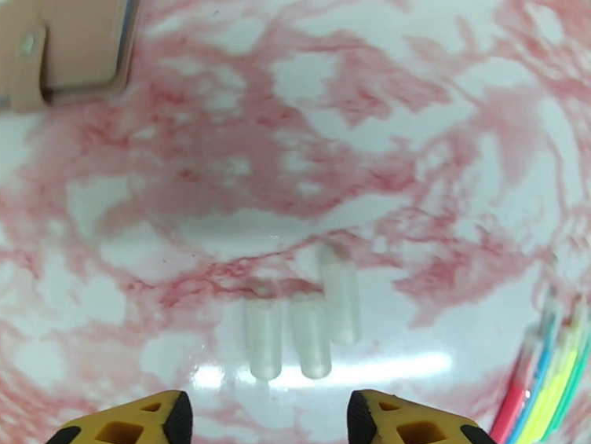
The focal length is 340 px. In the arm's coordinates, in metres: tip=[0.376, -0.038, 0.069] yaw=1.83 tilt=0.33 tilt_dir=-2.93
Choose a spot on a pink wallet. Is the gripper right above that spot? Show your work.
Pink wallet: pixel (49, 52)
Going straight down, the gripper lands at: (272, 327)
Gap right in the picture ≈ -0.109 m
Gap up in the picture ≈ 0.134 m
Picture right, in the arm's axes = (cos(yaw), sin(yaw)) = (cos(1.83), sin(1.83)) = (-0.256, 0.967)
Picture up, in the arm's axes = (-sin(yaw), cos(yaw)) = (-0.967, -0.256)
Move = gap right * picture right + gap up * picture up = -0.109 * (-0.256, 0.967) + 0.134 * (-0.967, -0.256) = (-0.102, -0.140) m
Goal = tip + move = (0.376, -0.038) + (-0.102, -0.140) = (0.274, -0.178) m
Length of the move = sqrt((-0.102)^2 + (-0.140)^2) = 0.173 m
Lined up (within 0.02 m)? 0.173 >= 0.02, so no
